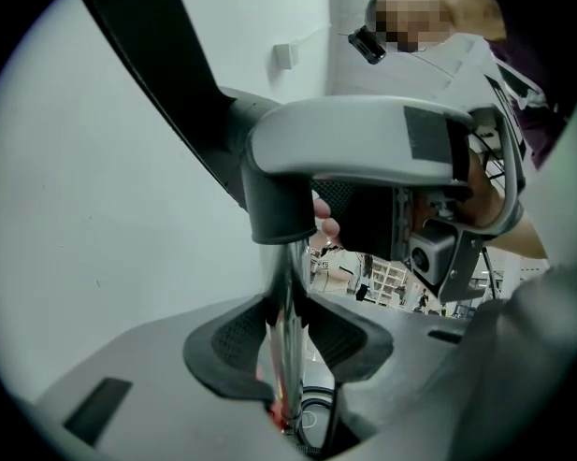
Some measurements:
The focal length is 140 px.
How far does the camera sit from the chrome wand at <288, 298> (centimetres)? 6.5 cm
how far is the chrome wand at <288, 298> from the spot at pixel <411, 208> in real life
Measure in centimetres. 13.6 cm
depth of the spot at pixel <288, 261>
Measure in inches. 2.4 in
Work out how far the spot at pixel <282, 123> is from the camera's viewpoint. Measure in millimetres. 53 mm
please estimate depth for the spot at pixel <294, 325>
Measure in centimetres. 6.9 cm
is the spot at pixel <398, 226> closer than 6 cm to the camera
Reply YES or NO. NO
